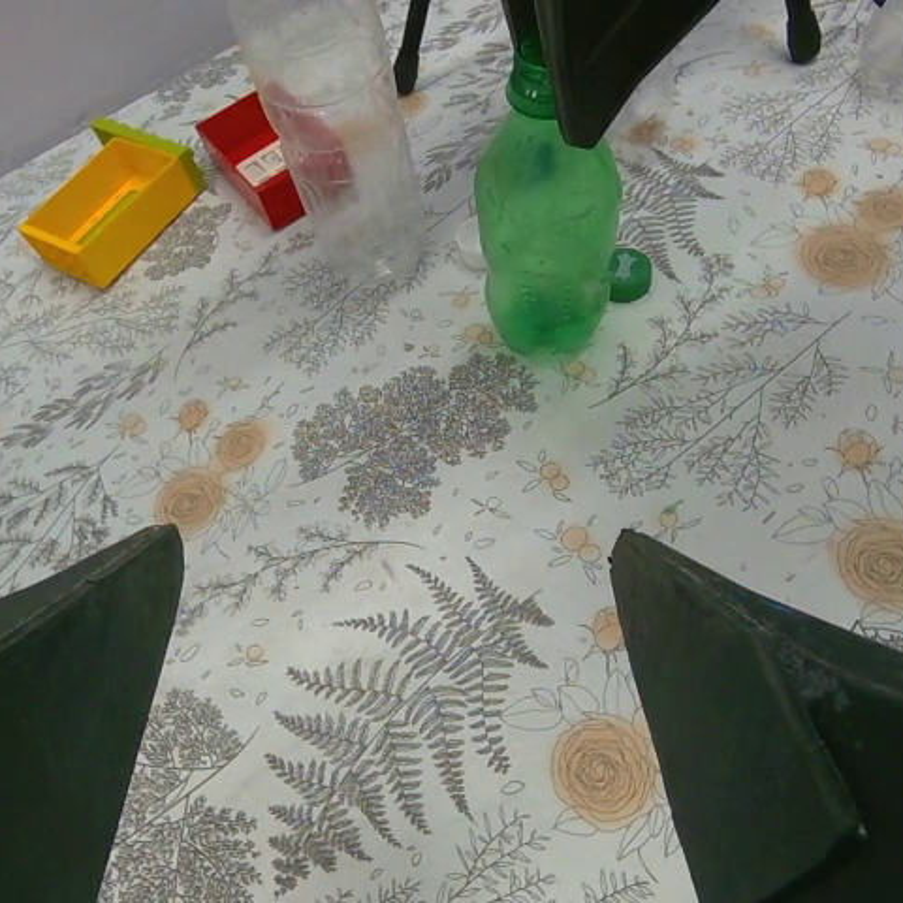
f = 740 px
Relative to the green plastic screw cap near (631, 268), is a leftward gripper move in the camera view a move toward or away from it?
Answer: away from
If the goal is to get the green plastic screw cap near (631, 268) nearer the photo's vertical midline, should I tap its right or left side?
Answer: right
